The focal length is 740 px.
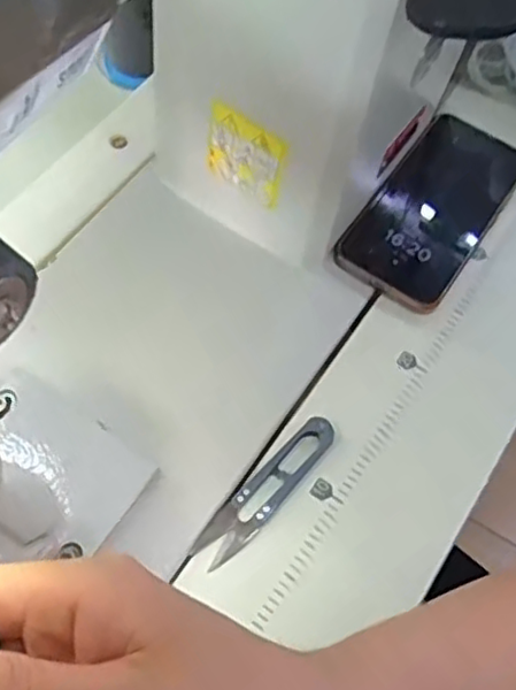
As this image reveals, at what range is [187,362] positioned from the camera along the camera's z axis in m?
0.453

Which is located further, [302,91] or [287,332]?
[287,332]

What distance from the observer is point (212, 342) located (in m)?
0.458

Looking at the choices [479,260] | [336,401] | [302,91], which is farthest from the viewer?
[479,260]

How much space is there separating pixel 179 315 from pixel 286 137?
13.6 centimetres

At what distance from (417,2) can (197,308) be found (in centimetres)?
22.8

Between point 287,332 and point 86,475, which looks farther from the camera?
point 287,332

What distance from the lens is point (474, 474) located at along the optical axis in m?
0.406

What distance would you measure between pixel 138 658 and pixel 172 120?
326 mm

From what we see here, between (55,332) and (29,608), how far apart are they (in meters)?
0.254

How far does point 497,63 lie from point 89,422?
39.8 centimetres

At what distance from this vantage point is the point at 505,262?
49.3 cm

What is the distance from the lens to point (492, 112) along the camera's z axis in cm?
55.6

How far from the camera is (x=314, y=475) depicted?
0.417 m

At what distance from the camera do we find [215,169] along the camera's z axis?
44.7cm

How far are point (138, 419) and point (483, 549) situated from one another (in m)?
0.844

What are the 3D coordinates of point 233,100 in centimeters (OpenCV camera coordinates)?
(-1.3, -12.8, 38.5)

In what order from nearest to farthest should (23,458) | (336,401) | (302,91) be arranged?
(302,91) < (23,458) < (336,401)

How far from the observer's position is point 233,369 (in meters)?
0.450

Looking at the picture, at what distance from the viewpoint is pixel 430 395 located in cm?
43.6

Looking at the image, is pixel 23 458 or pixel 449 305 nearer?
pixel 23 458

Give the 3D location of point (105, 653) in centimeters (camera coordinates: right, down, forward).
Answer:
(-4.2, 8.5, 20.4)

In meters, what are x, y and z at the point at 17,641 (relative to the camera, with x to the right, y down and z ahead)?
(-0.069, 0.085, 0.213)
